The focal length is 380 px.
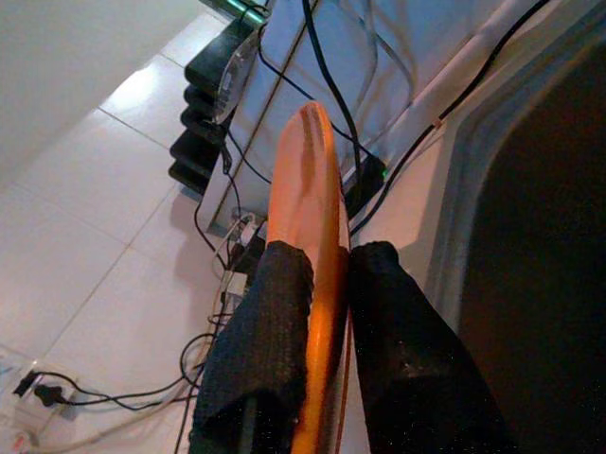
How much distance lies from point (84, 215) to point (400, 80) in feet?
2.476

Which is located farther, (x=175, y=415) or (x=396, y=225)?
(x=175, y=415)

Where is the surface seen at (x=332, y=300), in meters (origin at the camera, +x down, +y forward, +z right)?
(0.016, 0.079, 0.006)

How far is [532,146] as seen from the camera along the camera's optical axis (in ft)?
1.033

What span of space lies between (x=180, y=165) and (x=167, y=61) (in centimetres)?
43.6

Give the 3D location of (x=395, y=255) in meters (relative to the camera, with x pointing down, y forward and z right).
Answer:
(0.008, 0.091, 0.022)

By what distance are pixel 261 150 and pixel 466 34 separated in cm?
35.6

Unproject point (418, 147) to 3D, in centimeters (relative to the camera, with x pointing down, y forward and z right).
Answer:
(-9.9, 48.3, 14.8)

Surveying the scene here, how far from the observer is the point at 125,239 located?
0.869m

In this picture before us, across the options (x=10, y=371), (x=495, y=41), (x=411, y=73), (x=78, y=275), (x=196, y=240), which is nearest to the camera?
(x=495, y=41)

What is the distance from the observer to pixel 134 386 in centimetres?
76.7

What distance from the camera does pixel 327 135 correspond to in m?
0.119

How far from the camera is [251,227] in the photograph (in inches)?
29.66

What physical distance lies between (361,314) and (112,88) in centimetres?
112.9

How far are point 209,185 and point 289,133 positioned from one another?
61.1 cm

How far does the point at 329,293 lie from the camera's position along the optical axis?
7.9 cm

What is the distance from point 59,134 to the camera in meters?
0.913

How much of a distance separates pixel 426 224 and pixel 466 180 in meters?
0.055

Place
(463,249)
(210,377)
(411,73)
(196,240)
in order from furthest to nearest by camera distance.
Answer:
(196,240)
(411,73)
(463,249)
(210,377)

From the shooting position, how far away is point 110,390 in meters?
0.750

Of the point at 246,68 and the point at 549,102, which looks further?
the point at 246,68

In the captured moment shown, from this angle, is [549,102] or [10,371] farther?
[10,371]

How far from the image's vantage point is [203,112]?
2.293ft
